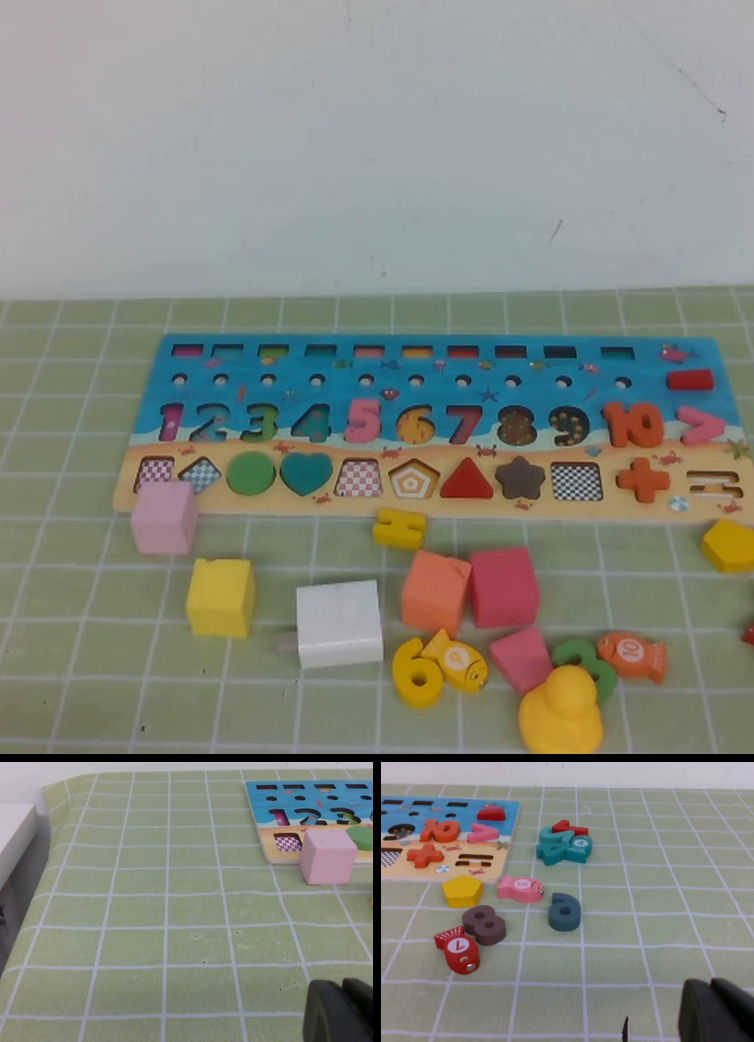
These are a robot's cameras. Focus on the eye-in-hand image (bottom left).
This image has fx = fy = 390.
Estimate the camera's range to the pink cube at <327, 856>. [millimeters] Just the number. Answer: 332
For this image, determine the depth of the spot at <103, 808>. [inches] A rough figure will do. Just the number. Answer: 18
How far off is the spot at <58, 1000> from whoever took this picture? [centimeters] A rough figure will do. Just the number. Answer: 25
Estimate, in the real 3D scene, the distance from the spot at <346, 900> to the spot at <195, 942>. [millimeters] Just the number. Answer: 137
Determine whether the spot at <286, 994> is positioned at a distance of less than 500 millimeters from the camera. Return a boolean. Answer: True
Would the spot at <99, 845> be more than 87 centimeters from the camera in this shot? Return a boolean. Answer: False
